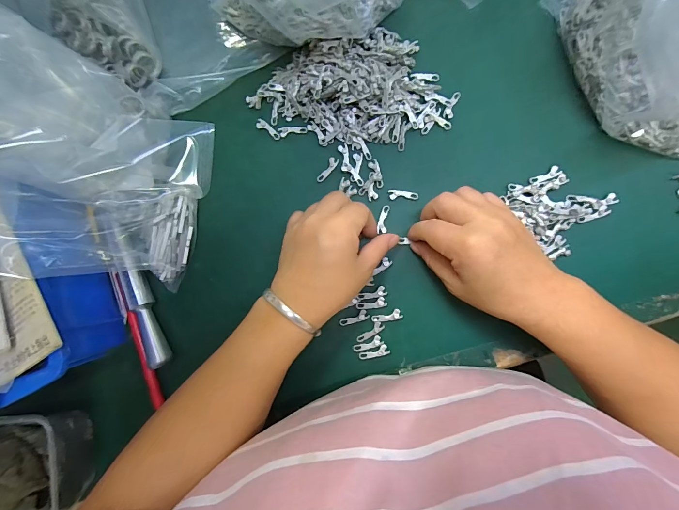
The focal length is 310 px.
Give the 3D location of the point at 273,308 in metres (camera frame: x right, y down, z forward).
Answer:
(-0.049, 0.040, 0.235)

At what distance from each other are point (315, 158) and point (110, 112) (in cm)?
17.6

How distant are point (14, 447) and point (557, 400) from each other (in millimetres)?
454

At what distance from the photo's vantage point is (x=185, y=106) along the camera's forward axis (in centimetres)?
32.5

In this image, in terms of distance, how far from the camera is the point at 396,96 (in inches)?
11.97

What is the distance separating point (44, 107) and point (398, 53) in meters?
0.294

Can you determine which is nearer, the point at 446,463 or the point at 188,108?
the point at 446,463

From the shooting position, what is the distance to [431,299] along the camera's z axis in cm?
30.3

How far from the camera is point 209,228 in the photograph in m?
0.324

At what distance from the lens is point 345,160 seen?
0.312 metres

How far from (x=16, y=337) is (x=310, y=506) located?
9.47 inches

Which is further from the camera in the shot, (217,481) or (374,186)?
(374,186)

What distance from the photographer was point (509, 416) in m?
0.188

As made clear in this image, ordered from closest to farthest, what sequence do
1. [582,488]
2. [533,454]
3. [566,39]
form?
1. [582,488]
2. [533,454]
3. [566,39]

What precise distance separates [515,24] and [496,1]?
29mm

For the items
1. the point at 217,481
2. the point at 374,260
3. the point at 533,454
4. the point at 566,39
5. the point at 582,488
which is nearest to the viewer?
the point at 582,488

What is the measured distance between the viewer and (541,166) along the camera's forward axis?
0.979 feet

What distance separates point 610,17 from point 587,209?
16.3cm

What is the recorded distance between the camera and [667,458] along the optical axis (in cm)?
17.1

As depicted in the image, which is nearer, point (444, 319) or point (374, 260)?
point (374, 260)

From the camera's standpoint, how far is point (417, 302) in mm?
302

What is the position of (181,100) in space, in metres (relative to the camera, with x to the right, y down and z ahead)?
(-0.162, -0.159, 0.324)

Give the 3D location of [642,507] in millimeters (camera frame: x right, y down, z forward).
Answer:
(129, 107, 134)
